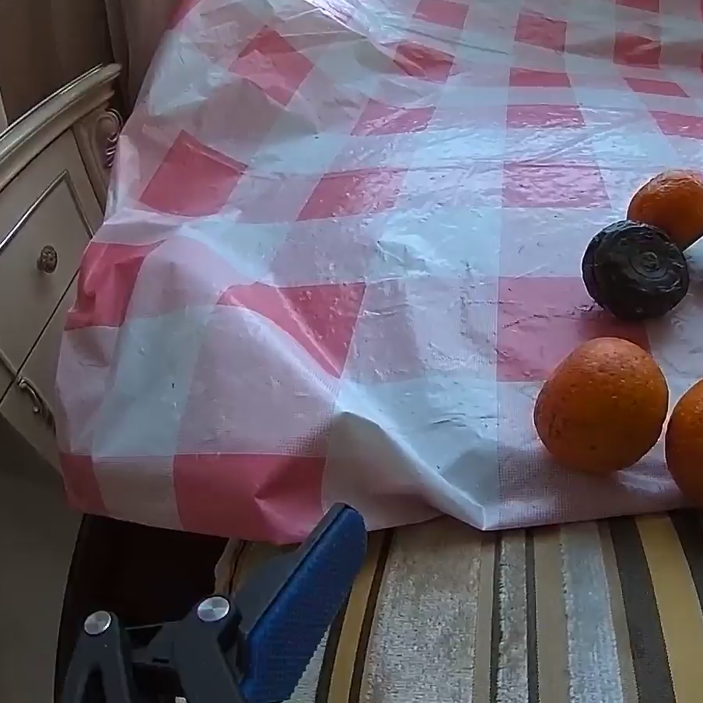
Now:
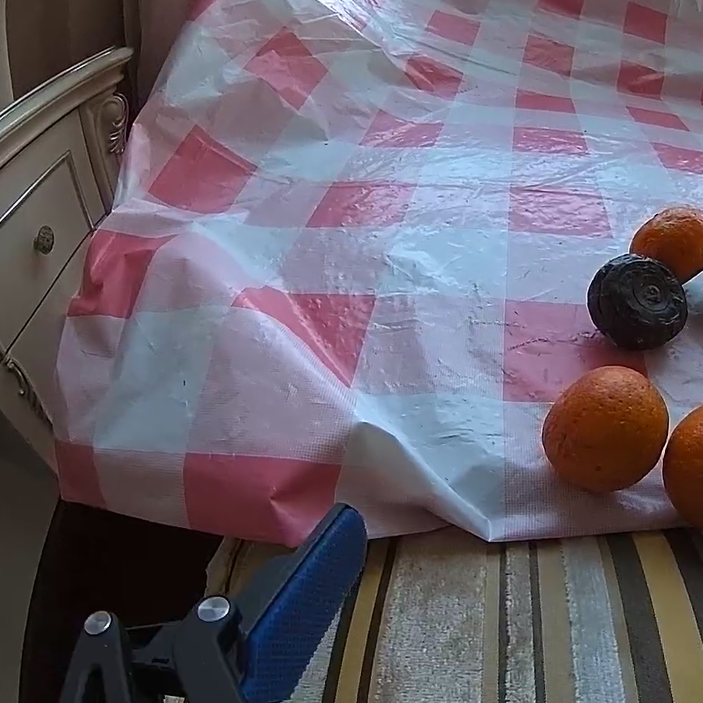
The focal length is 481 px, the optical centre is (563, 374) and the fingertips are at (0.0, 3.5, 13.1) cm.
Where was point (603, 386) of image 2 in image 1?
[593, 360]
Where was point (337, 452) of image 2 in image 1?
[320, 445]
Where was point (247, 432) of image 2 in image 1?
[232, 430]
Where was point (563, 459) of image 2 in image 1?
[554, 439]
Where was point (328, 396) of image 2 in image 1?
[311, 389]
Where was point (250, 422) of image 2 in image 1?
[234, 420]
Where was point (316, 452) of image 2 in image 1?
[299, 446]
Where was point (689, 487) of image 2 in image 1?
[692, 467]
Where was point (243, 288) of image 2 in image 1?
[230, 286]
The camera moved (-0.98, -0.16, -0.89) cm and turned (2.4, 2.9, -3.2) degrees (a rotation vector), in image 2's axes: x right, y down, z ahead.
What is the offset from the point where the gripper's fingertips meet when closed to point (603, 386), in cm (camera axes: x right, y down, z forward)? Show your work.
Match in image 1: (593, 360)
Lens distortion: small
With the camera's turn undone = (593, 360) rotated by (-2.4, -2.9, 3.2) degrees = (569, 381)
Disparity in x = 569 - 603 = -34 px
Pixels from centre = 569 - 563 = 6 px
Depth = (focal length * move right - pixels from centre * move ahead) / disparity = (481 * (-0.98) - 6 * (-0.89)) / (-34) = (-471.38 - (-5.34)) / (-34) = -466.04 / (-34) = 13.7 cm
Right of the camera = (x - centre x) * depth / focal length = (603 - 563) * 13.7 / 481 = 1.1 cm
Down from the camera = (y - centre y) * depth / focal length = (386 - 374) * 13.7 / 481 = 0.3 cm
From the fingertips = (right, down, depth) - fingertips = (1.1, 0.3, 13.7) - (0.0, 3.5, 13.1) = (1.1, -3.2, 0.6) cm
Would the fingertips close on that exact spot? no
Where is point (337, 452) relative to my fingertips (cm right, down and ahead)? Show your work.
Match in image 1: (320, 445)
Lens distortion: too large to triangulate
Estimated depth ≈ 12.3 cm
Right of the camera ≈ -6.4 cm
Down from the camera ≈ 2.2 cm
From the fingertips = (right, down, depth) - fingertips = (-6.4, 2.2, 12.3) - (0.0, 3.5, 13.1) = (-6.4, -1.3, -0.8) cm
Would the fingertips close on that exact spot? no
